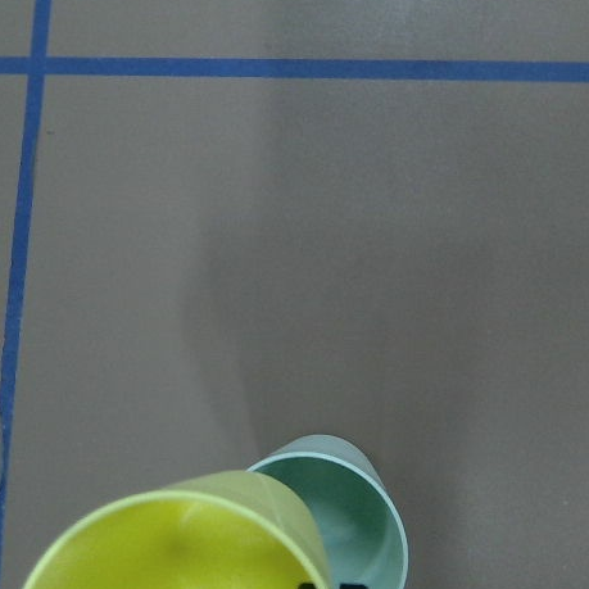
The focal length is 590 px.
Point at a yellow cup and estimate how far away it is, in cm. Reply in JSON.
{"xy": [121, 546], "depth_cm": 17.8}
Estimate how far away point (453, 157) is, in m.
0.301
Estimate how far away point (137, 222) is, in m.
0.324
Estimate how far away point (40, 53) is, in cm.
33.4
